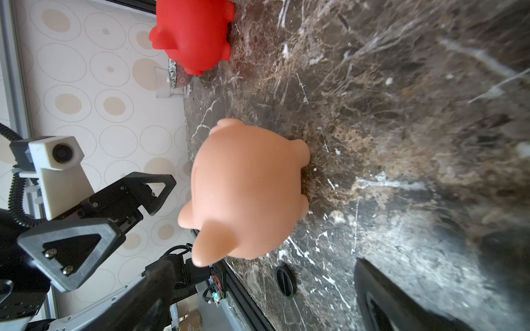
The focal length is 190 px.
Depth to the red piggy bank at [188, 32], please. Reply in plain English. Answer: Measured from the camera, the red piggy bank at [188, 32] is 25.9 cm away.
Depth to the peach-pink plastic piggy bank at [247, 205], please. Reply in plain English. Answer: Measured from the camera, the peach-pink plastic piggy bank at [247, 205] is 13.5 cm away.
How far left or right of the fingertips is the red piggy bank at [188, 32]? Reply in plain English. Answer: The side-to-side move that centers the gripper on the red piggy bank at [188, 32] is 10.9 cm left.
Operator question: how far should I jog the arm left/right and up/down to center on the peach-pink plastic piggy bank at [247, 205]? Reply in plain English. Answer: The alignment correction needed for the peach-pink plastic piggy bank at [247, 205] in the tool frame is 1.3 cm left and 0.3 cm up.
